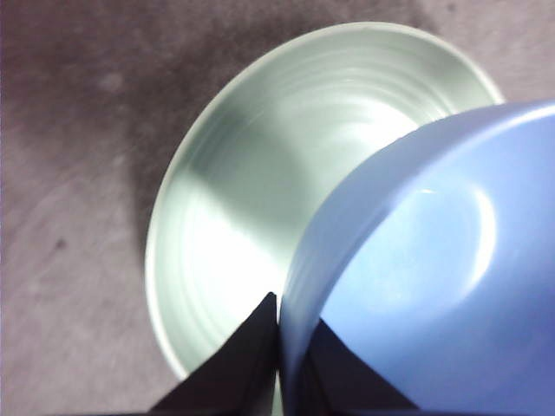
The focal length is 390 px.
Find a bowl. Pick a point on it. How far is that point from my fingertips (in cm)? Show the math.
Where the fingertips would meet: at (287, 302), depth ≈ 12.3 cm
Bowl: at (332, 95), depth ≈ 18.5 cm
Forward = object depth - fingertip depth = 18.5 - 12.3 = 6.2 cm
Right of the fingertips ≈ 2.2 cm
Down from the fingertips ≈ -8.3 cm
Straight-line distance = √(forward² + right² + down²) = √(6.2² + 2.2² + (-8.3)²) = 10.6 cm
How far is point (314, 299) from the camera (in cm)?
7.9
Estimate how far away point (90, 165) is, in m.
0.16
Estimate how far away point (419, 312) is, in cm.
16.5
